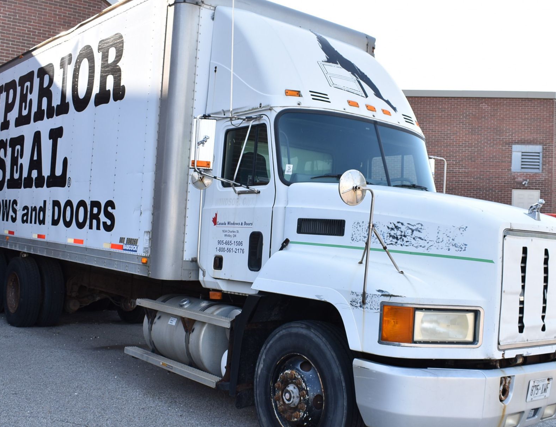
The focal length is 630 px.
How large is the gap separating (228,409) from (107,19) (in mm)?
4514

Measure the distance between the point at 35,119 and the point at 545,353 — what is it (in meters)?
7.16

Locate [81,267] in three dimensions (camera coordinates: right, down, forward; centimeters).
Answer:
(-276, 76, 886)

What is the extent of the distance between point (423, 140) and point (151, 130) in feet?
8.47

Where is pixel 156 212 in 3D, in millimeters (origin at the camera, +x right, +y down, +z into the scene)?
(-1121, -11, 5812)

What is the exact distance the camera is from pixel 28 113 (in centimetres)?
898

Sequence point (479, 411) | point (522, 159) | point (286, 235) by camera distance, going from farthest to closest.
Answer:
point (522, 159) → point (286, 235) → point (479, 411)

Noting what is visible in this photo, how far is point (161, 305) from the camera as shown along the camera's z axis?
6160 mm

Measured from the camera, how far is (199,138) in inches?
191

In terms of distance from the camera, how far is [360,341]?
3907 millimetres

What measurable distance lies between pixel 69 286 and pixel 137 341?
1.44 metres

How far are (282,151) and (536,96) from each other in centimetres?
2010

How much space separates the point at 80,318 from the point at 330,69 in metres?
6.79

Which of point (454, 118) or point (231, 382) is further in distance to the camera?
point (454, 118)

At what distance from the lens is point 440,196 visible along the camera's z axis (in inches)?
176

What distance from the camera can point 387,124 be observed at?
5.68m

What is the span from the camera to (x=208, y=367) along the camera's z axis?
18.0ft

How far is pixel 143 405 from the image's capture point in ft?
18.7

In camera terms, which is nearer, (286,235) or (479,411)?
(479,411)

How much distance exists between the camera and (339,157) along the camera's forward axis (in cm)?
512

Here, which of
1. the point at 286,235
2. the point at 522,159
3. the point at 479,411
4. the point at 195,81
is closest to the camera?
the point at 479,411

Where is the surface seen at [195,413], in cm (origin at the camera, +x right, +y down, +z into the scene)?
(-73, 177, 555)
